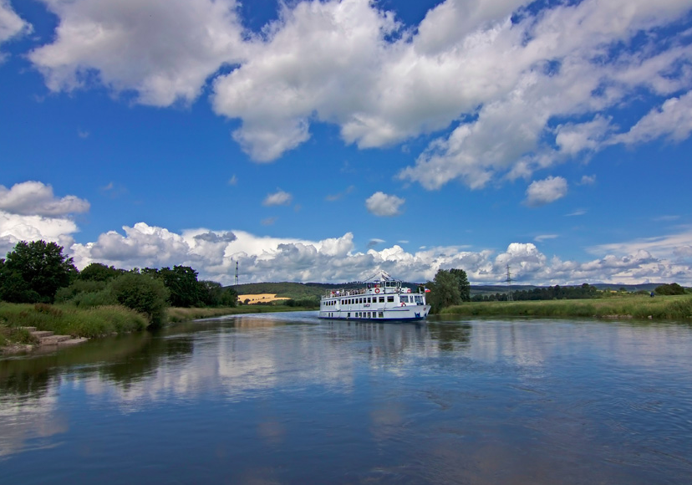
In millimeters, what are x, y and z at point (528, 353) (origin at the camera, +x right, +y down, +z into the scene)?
(11484, 6933, 30078)

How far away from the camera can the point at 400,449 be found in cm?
1194

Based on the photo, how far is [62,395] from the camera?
61.3ft

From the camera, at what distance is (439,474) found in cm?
1019

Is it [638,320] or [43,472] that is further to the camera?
[638,320]

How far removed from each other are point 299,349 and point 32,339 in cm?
1849

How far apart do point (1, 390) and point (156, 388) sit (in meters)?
5.50

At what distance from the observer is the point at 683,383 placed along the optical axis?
19.0m

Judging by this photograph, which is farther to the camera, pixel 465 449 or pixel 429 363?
pixel 429 363

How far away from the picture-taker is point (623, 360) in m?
25.2

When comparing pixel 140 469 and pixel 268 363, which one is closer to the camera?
pixel 140 469

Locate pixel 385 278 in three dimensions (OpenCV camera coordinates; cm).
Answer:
(641, 560, 7623)

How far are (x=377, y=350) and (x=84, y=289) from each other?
46.3 meters

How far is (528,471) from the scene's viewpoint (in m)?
10.3

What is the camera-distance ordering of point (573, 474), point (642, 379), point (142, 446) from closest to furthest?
point (573, 474), point (142, 446), point (642, 379)

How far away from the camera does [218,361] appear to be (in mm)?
29379

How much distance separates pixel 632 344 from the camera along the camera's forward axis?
31674mm

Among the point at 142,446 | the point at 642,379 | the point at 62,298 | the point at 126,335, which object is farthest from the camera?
the point at 62,298

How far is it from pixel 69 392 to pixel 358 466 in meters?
13.8

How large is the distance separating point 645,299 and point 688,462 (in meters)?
69.1

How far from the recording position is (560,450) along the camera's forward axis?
11.6 m

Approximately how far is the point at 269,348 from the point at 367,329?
24.8 metres

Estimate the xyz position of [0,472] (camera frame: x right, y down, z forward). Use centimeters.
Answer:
(-735, 488, 1098)
